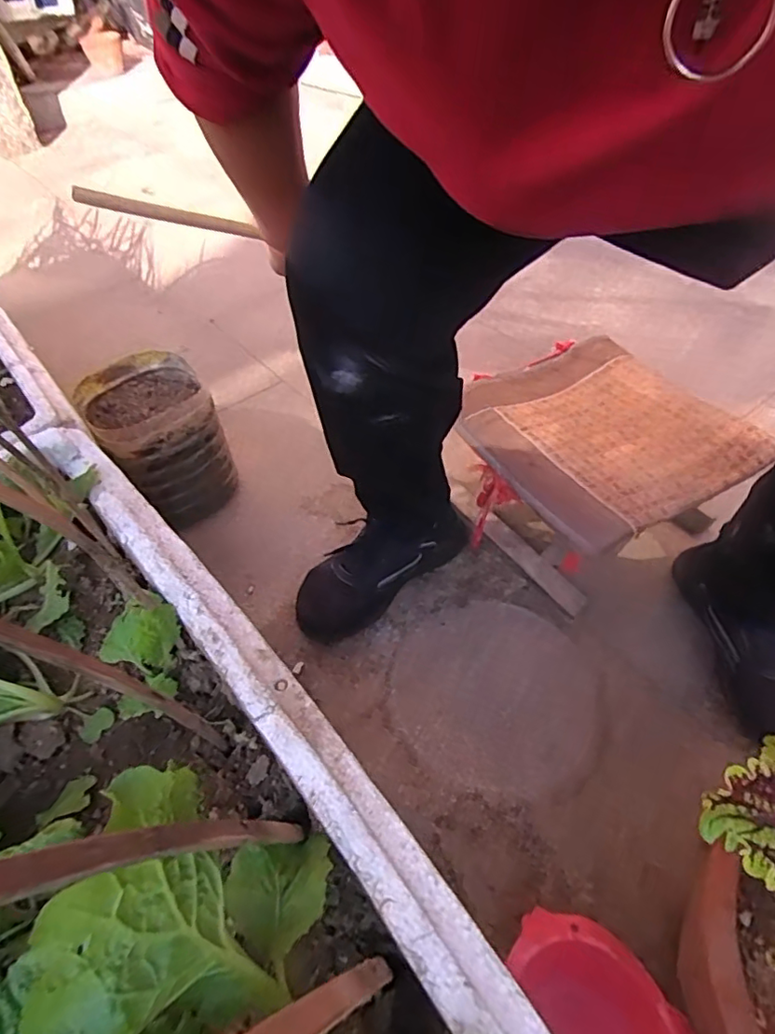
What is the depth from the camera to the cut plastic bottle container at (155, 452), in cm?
81.6
